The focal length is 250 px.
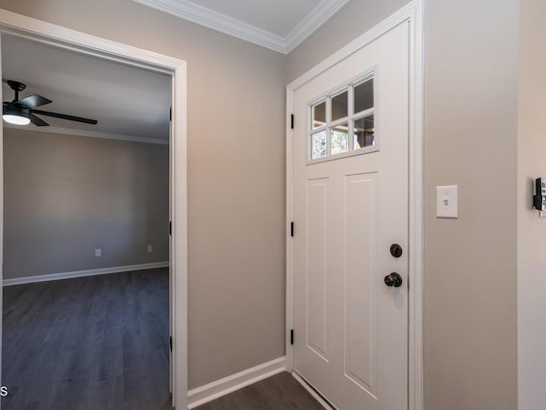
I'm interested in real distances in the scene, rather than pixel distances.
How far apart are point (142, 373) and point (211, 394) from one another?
649 millimetres

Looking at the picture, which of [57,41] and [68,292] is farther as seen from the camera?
[68,292]

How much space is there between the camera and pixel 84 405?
65.5 inches

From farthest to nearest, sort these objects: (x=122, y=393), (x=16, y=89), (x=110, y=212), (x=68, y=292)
(x=110, y=212)
(x=68, y=292)
(x=16, y=89)
(x=122, y=393)

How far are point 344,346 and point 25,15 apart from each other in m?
2.38

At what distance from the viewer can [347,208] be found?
4.74 ft

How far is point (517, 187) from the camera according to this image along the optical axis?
82 centimetres

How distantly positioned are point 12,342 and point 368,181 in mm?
3361

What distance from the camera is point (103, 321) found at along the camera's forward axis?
2.84m

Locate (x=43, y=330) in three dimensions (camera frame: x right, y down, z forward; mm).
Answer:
(-2282, 1253, 2639)

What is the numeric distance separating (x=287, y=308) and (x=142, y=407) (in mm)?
1096

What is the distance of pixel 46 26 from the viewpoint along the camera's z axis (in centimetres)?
130

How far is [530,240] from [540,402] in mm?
647

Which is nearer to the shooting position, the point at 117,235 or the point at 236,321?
the point at 236,321

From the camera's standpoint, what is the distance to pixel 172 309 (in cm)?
161

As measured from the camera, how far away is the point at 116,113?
3.60 meters

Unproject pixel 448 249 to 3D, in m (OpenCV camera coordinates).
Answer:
(0.71, 0.18, 0.99)

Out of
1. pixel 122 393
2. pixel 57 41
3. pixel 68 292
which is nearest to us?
pixel 57 41

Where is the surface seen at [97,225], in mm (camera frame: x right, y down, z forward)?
(-3066, 362, 4595)

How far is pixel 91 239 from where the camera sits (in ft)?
15.0

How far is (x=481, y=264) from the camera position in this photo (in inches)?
35.4

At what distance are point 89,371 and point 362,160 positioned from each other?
2.50 meters

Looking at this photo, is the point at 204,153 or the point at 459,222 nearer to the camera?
the point at 459,222
